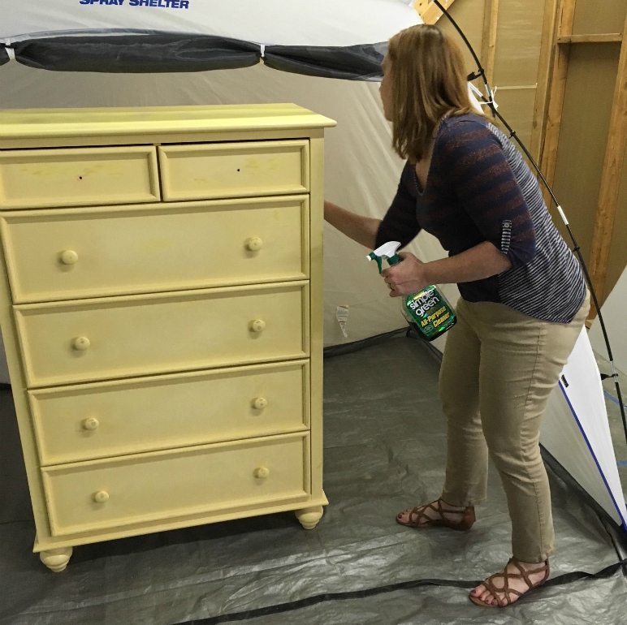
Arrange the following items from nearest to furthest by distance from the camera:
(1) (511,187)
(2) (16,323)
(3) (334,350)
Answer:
1. (1) (511,187)
2. (2) (16,323)
3. (3) (334,350)

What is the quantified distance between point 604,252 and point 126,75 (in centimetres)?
216

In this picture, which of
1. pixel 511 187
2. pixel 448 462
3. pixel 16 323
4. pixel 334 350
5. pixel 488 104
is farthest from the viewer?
pixel 334 350

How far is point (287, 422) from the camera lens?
5.52 feet

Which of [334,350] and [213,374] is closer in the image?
[213,374]

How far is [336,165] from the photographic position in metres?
2.50

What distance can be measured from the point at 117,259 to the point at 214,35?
84 centimetres

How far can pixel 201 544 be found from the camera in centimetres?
175

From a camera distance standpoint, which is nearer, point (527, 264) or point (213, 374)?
point (527, 264)

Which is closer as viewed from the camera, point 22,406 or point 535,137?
point 22,406

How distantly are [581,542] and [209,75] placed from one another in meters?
1.84

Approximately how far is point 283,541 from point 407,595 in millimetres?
357

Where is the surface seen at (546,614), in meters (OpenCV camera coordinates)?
(0.53, 0.69, 1.52)

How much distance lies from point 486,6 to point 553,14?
0.98 feet

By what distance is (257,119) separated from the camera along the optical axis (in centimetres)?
147

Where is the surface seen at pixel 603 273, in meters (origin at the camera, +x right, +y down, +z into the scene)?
(1.33, -0.18, 3.05)

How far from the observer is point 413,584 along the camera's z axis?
5.28 ft

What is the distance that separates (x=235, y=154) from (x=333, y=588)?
3.41 feet

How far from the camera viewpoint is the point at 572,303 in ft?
4.50

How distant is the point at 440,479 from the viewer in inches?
79.3

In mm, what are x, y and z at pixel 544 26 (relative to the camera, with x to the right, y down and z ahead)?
(1051, -1302, 3027)

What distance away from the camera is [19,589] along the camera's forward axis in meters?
1.60

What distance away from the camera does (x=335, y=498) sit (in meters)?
1.93
